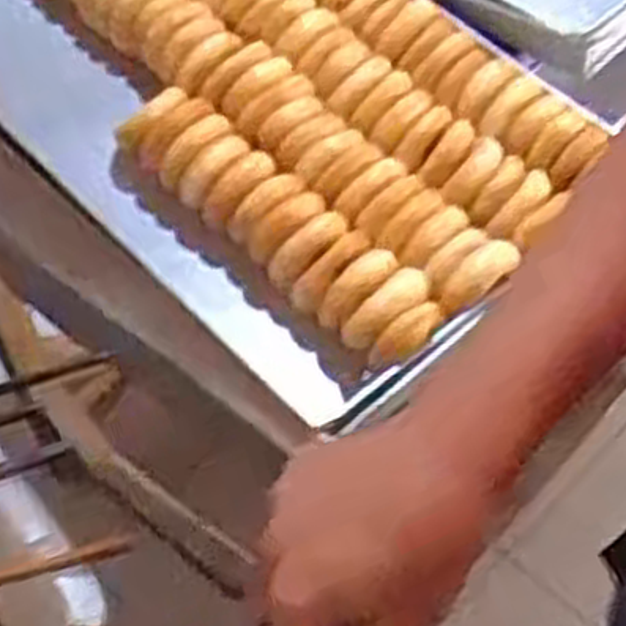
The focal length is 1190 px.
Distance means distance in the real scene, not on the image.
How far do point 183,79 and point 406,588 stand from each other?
58.6cm

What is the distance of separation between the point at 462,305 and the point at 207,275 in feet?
0.706

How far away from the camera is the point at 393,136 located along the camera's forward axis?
0.981 meters

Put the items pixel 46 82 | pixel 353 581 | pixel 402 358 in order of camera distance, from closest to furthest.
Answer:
pixel 353 581 → pixel 402 358 → pixel 46 82

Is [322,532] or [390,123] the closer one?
[322,532]

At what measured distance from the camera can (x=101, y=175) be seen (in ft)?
3.396

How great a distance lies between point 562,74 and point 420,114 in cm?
13.0

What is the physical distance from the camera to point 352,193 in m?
0.945

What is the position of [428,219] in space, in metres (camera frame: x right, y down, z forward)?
(0.089, -0.073, 0.928)

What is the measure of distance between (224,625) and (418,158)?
0.446 m

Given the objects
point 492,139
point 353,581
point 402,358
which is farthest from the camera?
point 492,139

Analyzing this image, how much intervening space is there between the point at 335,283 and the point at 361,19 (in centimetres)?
28.1

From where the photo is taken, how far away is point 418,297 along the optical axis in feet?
2.915

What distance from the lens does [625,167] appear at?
0.528 meters

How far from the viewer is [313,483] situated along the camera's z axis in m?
0.544

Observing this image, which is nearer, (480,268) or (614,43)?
(480,268)

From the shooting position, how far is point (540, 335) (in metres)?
0.522

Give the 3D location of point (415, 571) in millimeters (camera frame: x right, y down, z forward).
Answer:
(44, 110, 525)

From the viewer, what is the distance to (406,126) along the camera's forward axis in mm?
985

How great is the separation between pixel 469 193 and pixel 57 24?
1.487 feet

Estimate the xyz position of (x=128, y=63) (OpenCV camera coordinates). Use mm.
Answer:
(-168, -226, 1066)

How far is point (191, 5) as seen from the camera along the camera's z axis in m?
1.045

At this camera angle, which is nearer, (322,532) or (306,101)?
(322,532)
